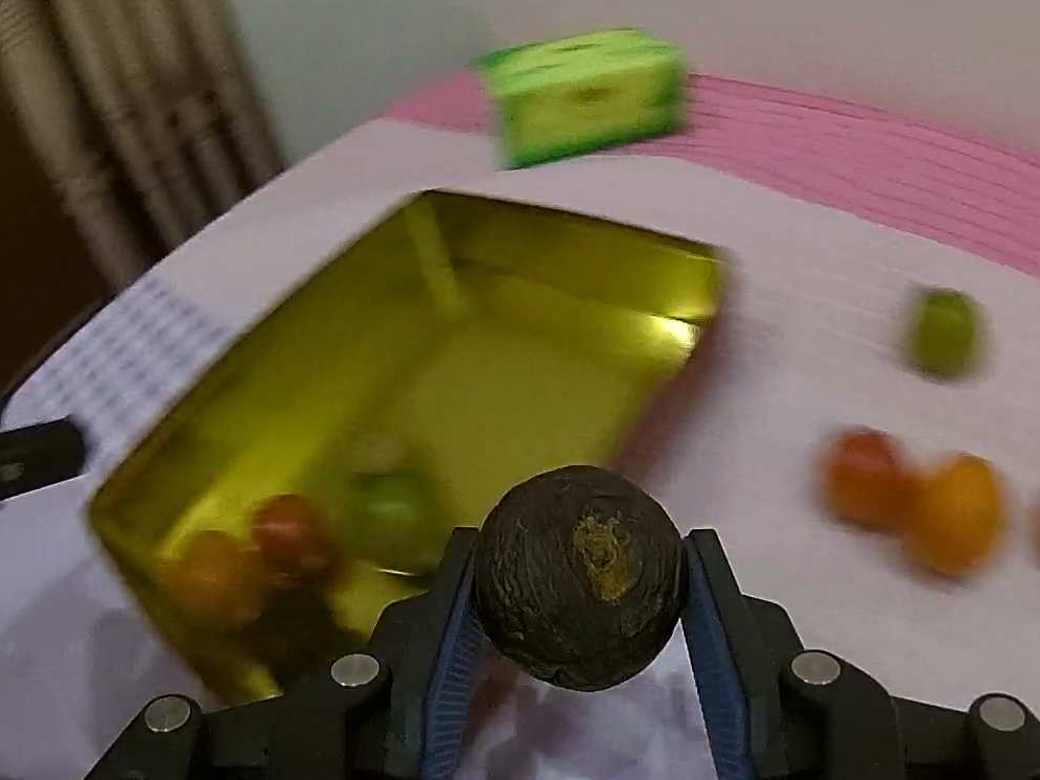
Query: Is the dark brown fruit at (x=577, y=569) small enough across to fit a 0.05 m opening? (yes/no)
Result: Yes.
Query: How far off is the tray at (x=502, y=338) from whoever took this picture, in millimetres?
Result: Roughly 295 mm.
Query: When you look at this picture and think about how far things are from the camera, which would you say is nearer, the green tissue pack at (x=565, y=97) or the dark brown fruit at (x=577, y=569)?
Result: The dark brown fruit.
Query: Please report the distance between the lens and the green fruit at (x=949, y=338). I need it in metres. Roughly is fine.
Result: Roughly 0.23 m.
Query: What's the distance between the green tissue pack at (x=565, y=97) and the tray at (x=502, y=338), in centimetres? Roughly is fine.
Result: Roughly 19 cm.
